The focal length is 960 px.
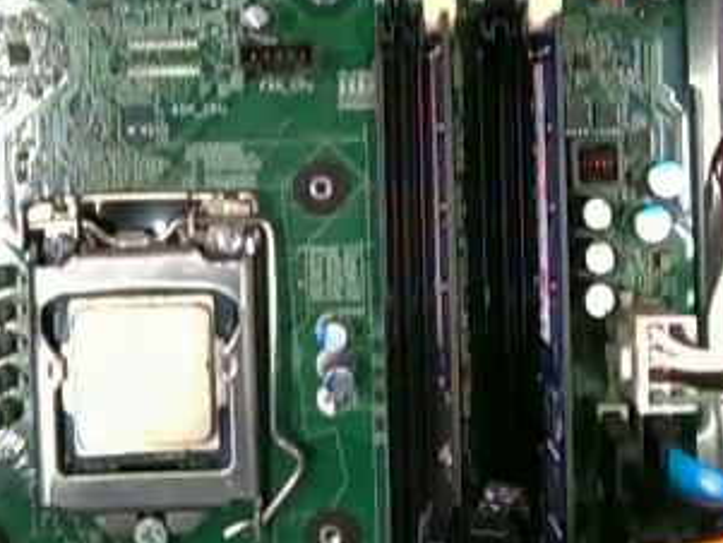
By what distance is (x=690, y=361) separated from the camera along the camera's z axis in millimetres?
176

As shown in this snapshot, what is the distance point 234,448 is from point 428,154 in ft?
0.242

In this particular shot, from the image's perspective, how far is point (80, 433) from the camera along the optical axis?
20.6 centimetres

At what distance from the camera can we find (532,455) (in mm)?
198

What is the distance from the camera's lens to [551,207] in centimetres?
18.5

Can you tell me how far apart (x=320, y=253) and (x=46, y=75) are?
70 mm

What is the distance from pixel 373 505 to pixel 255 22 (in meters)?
0.106

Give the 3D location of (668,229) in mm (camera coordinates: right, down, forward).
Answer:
(65, -9, 198)

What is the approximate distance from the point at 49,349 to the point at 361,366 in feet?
0.214

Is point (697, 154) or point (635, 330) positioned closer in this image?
point (635, 330)

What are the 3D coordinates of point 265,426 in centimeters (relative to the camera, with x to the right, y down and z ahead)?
(-2.0, 3.3, 20.9)

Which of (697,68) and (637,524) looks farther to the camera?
(697,68)

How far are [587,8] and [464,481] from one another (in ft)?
0.340

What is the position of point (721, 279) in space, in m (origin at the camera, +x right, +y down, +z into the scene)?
(0.082, 0.002, 0.215)

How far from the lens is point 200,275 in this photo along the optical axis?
201 millimetres

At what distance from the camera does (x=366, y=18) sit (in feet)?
0.658

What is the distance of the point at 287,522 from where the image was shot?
0.212 meters

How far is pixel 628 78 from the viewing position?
0.659 ft

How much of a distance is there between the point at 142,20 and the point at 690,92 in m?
0.122

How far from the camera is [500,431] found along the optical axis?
0.672 ft
